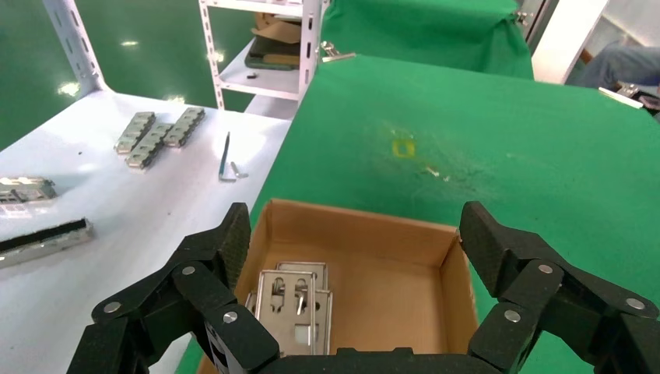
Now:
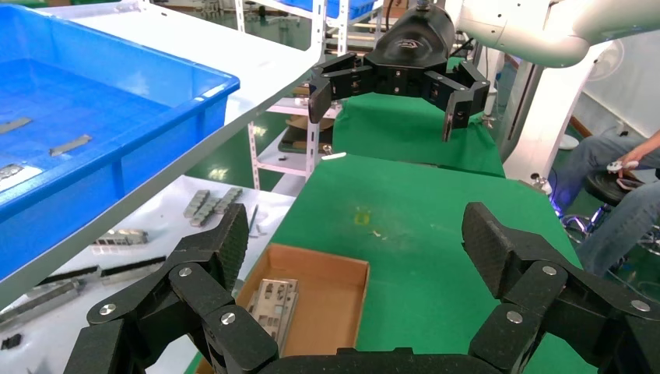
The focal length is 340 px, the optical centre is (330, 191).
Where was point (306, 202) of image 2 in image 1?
[309, 125]
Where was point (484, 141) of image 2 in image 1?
[515, 45]
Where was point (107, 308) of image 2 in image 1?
on the gripper
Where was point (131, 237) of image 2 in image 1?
[23, 189]
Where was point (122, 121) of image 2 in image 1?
out of view
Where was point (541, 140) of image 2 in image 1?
[560, 51]
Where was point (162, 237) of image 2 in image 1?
[81, 186]
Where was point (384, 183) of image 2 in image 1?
[422, 94]
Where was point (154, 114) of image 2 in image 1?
out of view
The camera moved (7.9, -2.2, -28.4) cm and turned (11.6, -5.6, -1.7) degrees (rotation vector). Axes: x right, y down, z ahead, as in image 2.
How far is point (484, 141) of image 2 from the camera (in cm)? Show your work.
Same point in image 1: (515, 45)
Lens distortion: small
Corrected for the turn = (515, 45) rotated by (-11.6, 5.6, 1.7) degrees = (550, 121)
Disparity in x = 550 - 484 = 66 px
Pixels from centre = 550 - 330 = 220 px
Depth = (focal length * move right - pixels from centre * move ahead) / disparity = (340 * 7.9 - 220 * (-28.4)) / 66 = (2686 - (-6248)) / 66 = 8934 / 66 = 135.4 cm
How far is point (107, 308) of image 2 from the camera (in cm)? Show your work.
Same point in image 1: it moves with the camera, so can't triangulate
Estimated depth: about 9.2 cm
